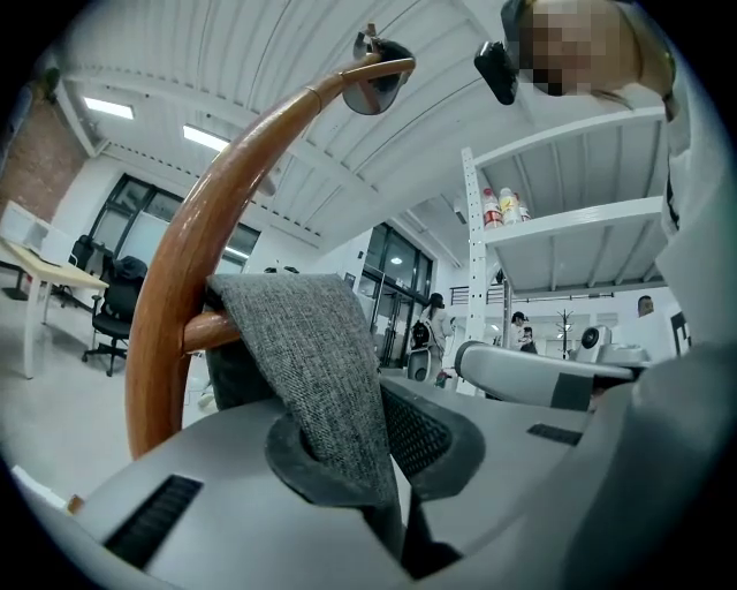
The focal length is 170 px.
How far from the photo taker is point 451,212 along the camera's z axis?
377.1 centimetres

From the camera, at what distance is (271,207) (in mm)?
2770

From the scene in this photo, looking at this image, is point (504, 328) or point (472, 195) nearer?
point (472, 195)

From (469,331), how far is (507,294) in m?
0.634

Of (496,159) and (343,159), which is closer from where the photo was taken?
(496,159)

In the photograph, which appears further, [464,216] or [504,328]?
[464,216]

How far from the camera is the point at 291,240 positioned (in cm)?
316.3

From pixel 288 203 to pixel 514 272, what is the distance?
125.30 inches

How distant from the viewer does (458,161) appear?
1.415m

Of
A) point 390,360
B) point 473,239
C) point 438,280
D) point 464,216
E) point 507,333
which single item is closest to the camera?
point 473,239

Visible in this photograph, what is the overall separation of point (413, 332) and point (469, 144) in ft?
6.994

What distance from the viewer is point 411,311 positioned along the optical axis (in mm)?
5121

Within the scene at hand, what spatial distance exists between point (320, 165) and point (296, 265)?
1.994 metres

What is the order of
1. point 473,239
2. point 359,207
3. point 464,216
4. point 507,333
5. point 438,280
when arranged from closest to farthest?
point 473,239 → point 507,333 → point 359,207 → point 464,216 → point 438,280

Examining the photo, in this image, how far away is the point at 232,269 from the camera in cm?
282.3

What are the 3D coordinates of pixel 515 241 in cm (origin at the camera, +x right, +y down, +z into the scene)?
(44.1, -16.2, 42.3)

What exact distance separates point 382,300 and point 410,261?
62.61 inches

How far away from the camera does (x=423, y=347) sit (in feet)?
6.526

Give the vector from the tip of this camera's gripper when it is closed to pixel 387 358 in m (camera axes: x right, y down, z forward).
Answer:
(0.500, 1.718, 4.523)

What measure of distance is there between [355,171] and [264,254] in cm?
215.1

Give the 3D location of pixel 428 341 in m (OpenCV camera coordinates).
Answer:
(0.722, 0.564, 2.002)

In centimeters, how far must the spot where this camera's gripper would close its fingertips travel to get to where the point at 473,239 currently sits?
56.7

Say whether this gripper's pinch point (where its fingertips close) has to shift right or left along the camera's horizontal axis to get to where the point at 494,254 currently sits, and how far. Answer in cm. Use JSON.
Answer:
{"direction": "right", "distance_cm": 42.6}

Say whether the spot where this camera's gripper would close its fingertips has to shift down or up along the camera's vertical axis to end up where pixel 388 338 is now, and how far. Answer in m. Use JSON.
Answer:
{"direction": "down", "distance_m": 1.142}

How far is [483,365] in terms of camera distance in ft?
0.263

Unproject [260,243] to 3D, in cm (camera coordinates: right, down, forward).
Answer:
(-198.6, -94.3, 282.9)

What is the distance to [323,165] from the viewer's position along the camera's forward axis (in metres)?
1.631
